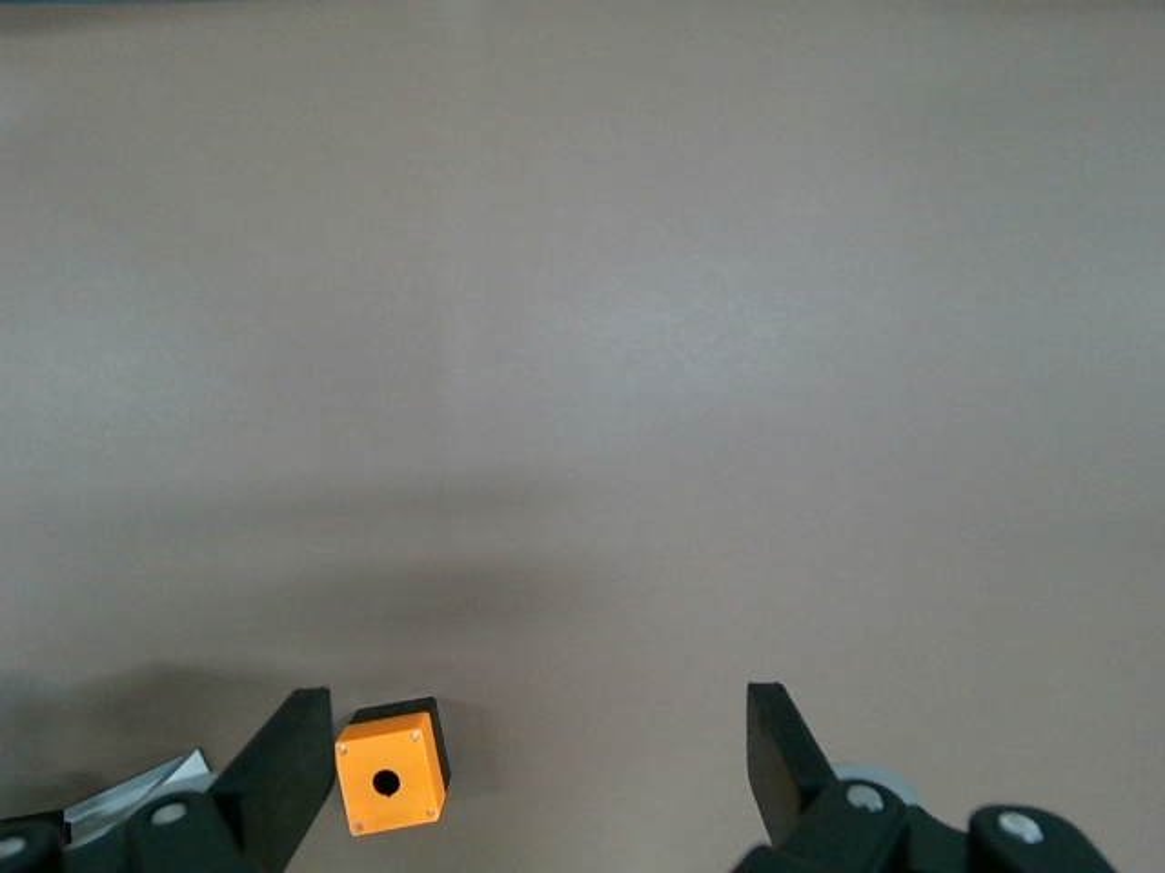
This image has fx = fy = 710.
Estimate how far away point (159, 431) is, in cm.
59.7
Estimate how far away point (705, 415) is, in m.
0.606
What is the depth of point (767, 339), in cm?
60.3
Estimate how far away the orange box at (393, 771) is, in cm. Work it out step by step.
True span ≈ 9.6 cm
Edges: (381, 706), (403, 825)
Apparent span = sqrt((403 - 381)^2 + (825 - 706)^2) = 121 px
Depth = focal length * true span / apparent span = 710 * 9.6 / 121 = 56.3 cm
